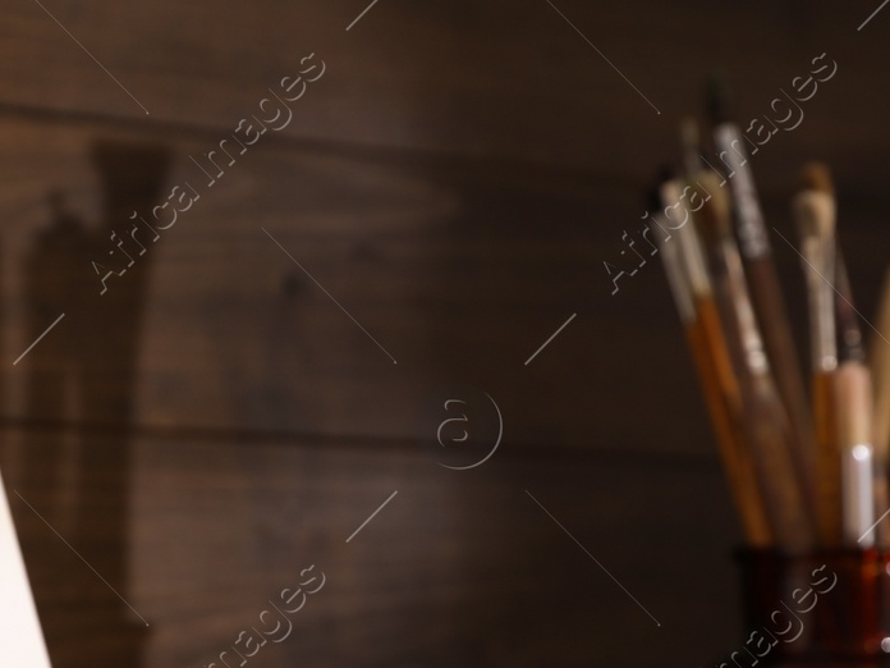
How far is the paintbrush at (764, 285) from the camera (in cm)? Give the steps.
Edges: (711, 77), (806, 450)
Physical size parallel to the image plane ≈ 10.7 cm
Size in the image = √((806 - 711)² + (450 - 77)²) = 385 px
Focal length ≈ 5450 px
Distance = focal length × physical size / size in the image = 5450 × 10.7 / 385 = 151.5 cm
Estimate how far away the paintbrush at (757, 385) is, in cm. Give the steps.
Edges: (711, 172), (796, 552)
Physical size parallel to the image plane ≈ 10.8 cm
Size in the image = √((796 - 711)² + (552 - 172)²) = 389 px
Distance = focal length × physical size / size in the image = 5450 × 10.8 / 389 = 151.3 cm
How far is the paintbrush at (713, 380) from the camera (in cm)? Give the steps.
Edges: (663, 180), (759, 548)
Physical size parallel to the image plane ≈ 10.5 cm
Size in the image = √((759 - 663)² + (548 - 180)²) = 380 px
Distance = focal length × physical size / size in the image = 5450 × 10.5 / 380 = 150.6 cm
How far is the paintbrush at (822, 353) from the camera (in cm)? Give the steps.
Edges: (812, 163), (822, 547)
Physical size parallel to the image plane ≈ 10.6 cm
Size in the image = √((822 - 812)² + (547 - 163)²) = 384 px
Distance = focal length × physical size / size in the image = 5450 × 10.6 / 384 = 150.4 cm
